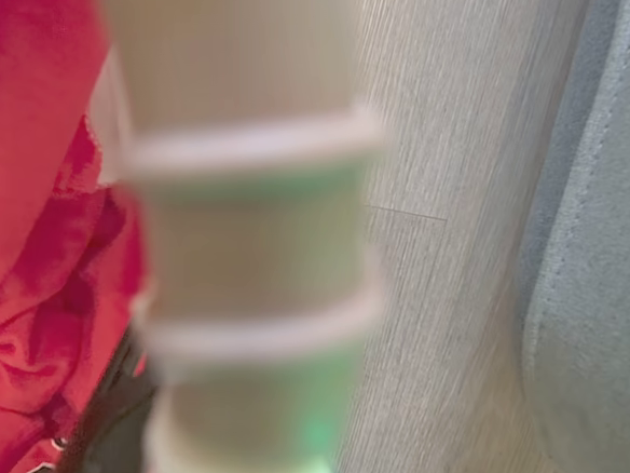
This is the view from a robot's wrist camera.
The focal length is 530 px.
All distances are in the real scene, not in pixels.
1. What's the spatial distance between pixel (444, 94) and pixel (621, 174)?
0.124 m.
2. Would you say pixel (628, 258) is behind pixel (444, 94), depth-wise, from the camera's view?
No.
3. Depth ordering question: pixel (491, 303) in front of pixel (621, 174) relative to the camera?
No.
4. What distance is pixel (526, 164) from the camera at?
0.373 m.
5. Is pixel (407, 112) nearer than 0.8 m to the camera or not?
Yes.
